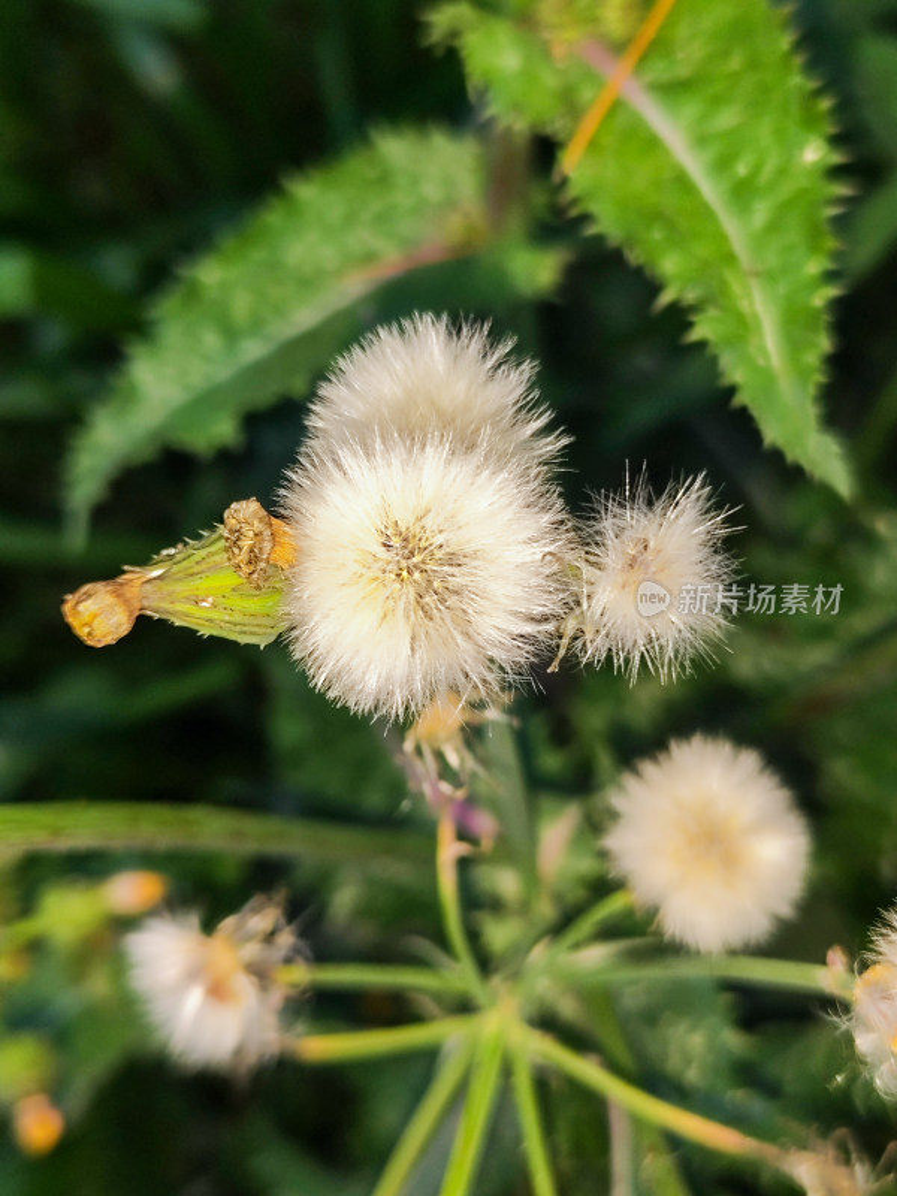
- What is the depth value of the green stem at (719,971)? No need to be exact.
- 17 cm.
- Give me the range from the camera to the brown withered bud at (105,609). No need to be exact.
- 13 cm.
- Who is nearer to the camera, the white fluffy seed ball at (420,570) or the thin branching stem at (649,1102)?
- The white fluffy seed ball.
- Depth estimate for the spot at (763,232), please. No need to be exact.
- 16 cm.
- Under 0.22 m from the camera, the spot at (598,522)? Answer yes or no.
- Yes.
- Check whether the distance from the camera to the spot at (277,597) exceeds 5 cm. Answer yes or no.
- Yes.
